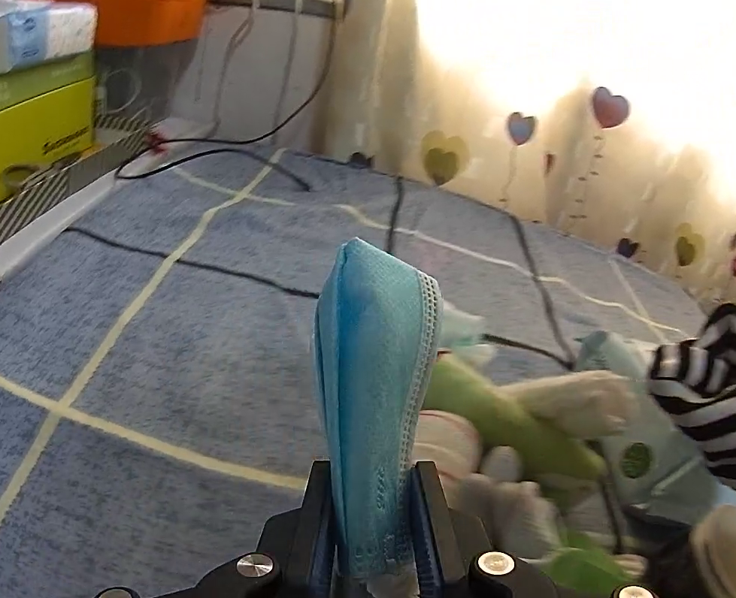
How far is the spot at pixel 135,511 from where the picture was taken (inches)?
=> roughly 6.8 inches
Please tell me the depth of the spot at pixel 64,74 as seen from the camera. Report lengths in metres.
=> roughly 0.387 metres
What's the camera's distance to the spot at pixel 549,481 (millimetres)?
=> roughly 205 millimetres
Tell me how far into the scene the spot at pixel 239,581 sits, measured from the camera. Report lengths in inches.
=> roughly 2.7 inches
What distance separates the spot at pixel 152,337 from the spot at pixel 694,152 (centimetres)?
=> roughly 78.5 centimetres
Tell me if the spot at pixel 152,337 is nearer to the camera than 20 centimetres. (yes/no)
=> no
